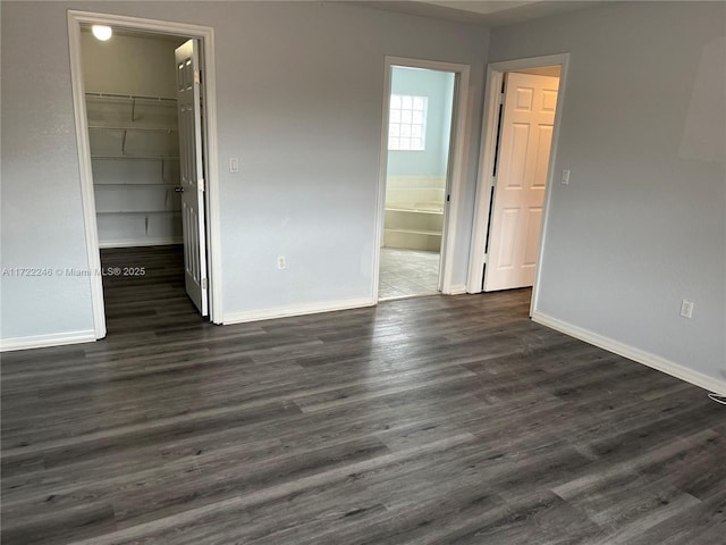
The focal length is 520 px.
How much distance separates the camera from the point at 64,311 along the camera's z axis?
11.7 ft

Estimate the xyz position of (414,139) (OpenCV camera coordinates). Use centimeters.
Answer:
(81, -208, 818)

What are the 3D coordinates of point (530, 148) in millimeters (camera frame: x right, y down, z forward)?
(1600, -1188, 5016)

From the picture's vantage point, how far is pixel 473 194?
504 centimetres

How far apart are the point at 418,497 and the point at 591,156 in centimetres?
292

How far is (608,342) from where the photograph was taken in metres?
3.94

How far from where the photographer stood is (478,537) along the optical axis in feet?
6.57

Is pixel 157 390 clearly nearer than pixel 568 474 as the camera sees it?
No

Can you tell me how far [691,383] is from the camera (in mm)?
3404

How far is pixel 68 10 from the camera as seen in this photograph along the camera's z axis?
10.3ft

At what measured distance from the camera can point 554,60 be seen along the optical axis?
414cm

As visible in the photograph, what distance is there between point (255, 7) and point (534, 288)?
122 inches

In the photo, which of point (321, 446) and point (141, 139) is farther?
point (141, 139)

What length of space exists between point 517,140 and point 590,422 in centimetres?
292

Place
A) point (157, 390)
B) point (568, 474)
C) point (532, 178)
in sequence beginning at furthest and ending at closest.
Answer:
1. point (532, 178)
2. point (157, 390)
3. point (568, 474)

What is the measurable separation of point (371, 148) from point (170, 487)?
9.94 ft

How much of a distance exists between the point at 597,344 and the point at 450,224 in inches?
67.3

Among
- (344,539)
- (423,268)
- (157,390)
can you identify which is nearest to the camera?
(344,539)

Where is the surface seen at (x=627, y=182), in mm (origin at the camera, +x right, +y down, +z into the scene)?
(1874, -638, 3711)

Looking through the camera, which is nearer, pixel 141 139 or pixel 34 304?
pixel 34 304

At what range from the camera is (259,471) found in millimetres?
2336

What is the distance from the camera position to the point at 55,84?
3201mm

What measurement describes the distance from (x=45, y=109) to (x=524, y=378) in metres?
3.43
